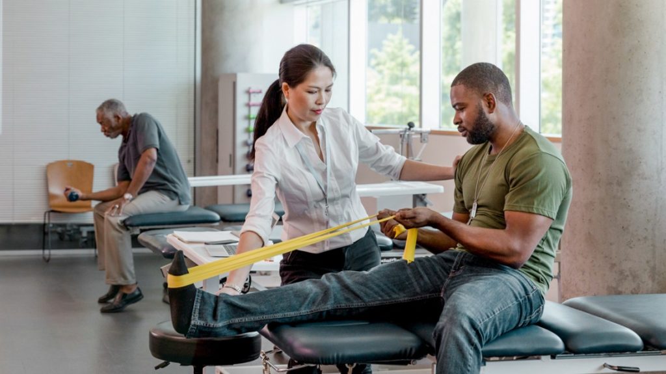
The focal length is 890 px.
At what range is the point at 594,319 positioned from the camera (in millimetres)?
2625

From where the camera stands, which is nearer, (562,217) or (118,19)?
(562,217)

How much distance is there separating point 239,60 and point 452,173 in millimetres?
5869

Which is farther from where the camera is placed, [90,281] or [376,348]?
[90,281]

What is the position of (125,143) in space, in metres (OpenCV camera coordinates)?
(-1.42, -0.30, 6.09)

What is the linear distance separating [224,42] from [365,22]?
162 centimetres

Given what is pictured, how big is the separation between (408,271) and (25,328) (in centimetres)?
313

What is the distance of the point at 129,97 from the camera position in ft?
27.7

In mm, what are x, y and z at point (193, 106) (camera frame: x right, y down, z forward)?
(-1371, -786, 8734)

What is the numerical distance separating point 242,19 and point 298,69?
20.0ft

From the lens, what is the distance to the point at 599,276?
3904 mm

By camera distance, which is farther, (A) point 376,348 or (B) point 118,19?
(B) point 118,19

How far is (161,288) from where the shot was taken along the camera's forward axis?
6.55 metres

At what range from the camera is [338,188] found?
2.93 m

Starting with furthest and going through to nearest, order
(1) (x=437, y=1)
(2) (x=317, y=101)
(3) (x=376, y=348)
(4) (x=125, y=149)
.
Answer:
(1) (x=437, y=1)
(4) (x=125, y=149)
(2) (x=317, y=101)
(3) (x=376, y=348)

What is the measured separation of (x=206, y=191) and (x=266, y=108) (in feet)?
19.5

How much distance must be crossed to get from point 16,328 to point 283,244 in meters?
3.13

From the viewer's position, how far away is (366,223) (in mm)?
2859

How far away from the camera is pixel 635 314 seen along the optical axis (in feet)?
8.94

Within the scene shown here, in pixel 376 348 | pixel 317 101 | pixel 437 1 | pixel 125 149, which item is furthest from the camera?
pixel 437 1

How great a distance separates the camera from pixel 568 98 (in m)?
4.01

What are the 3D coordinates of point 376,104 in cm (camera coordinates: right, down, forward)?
(45, -86, 930)

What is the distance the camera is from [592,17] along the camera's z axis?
3.86 m
